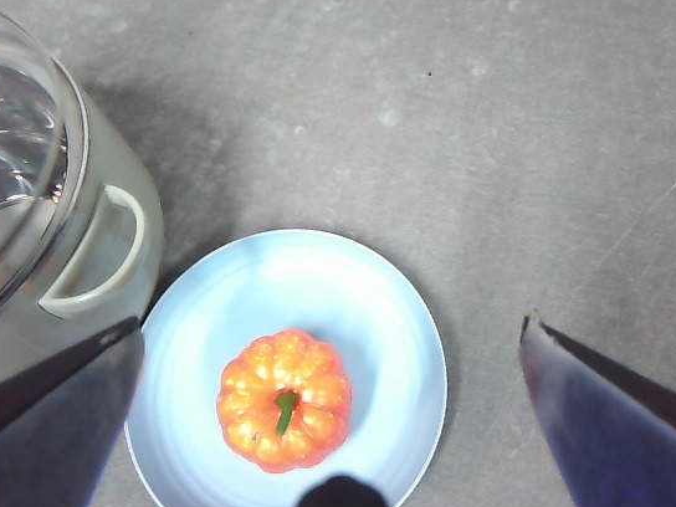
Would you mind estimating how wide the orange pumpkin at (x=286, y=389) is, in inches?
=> Best guess: 2.9in.
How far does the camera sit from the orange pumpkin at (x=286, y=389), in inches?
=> It's roughly 12.2in from the lens.
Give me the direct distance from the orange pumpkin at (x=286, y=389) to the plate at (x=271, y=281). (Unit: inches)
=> The distance is about 4.0in.
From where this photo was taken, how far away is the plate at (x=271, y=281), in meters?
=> Around 0.396m.
